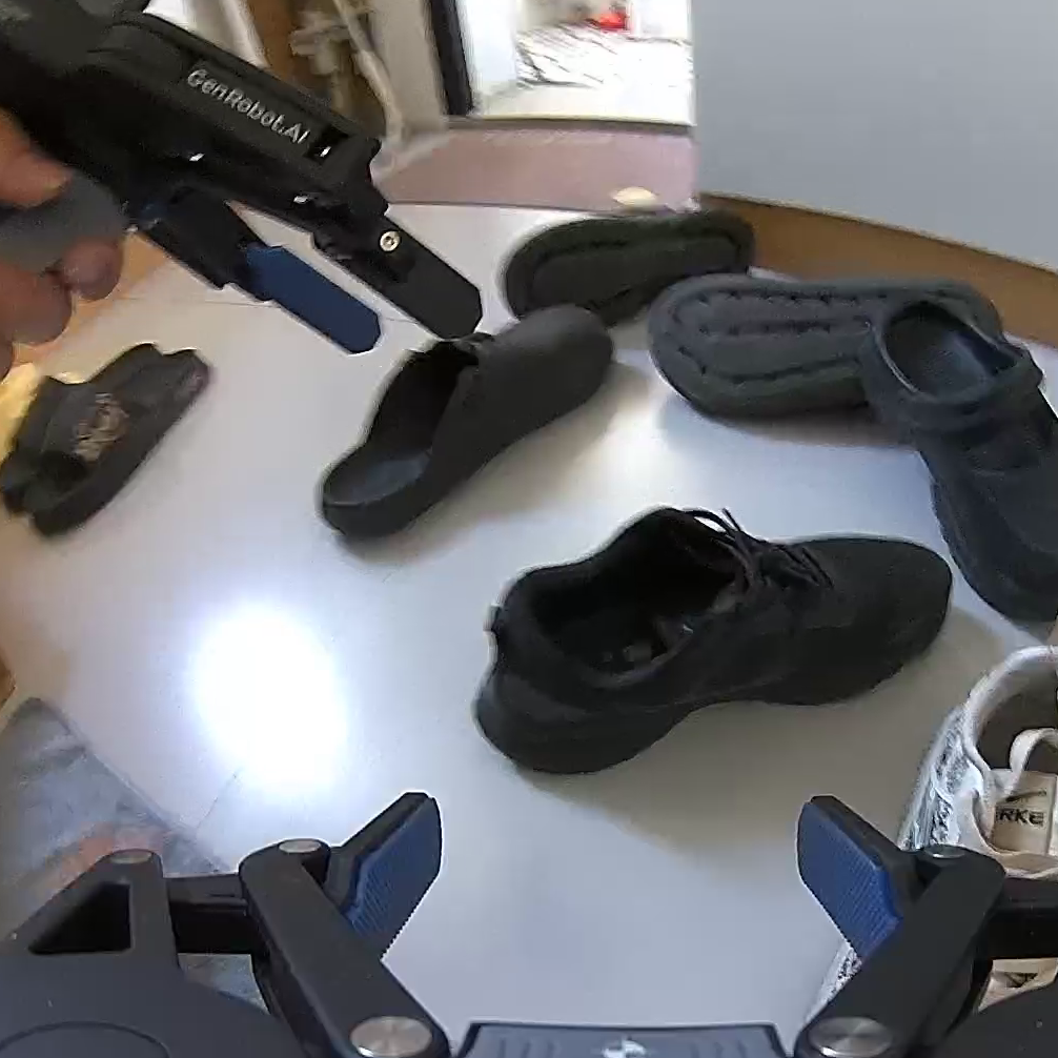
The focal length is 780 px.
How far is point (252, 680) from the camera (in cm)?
50.0
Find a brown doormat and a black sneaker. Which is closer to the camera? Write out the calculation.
Brown doormat: pixel (496, 166), depth ≈ 109.9 cm
Black sneaker: pixel (590, 636), depth ≈ 42.1 cm
Depths: 42.1 < 109.9
Closer to the camera: black sneaker
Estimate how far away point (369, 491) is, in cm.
58.3
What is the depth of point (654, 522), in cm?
40.8
